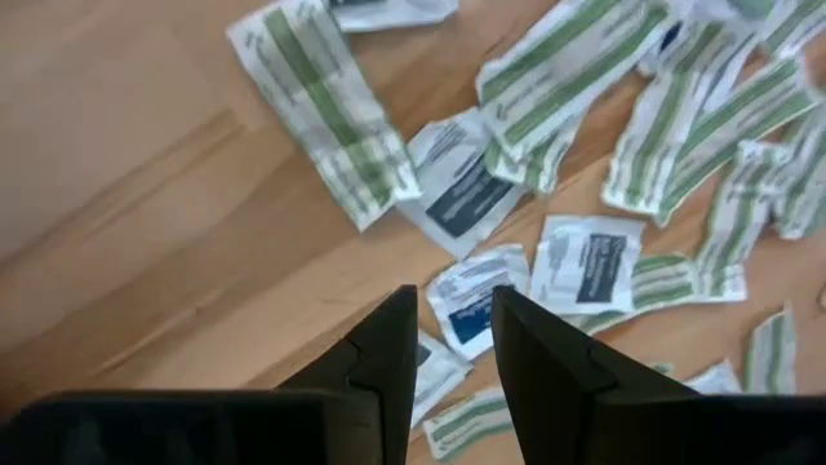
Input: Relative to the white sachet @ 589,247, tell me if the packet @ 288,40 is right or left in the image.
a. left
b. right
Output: a
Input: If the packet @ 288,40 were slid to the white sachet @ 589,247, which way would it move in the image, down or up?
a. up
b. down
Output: b
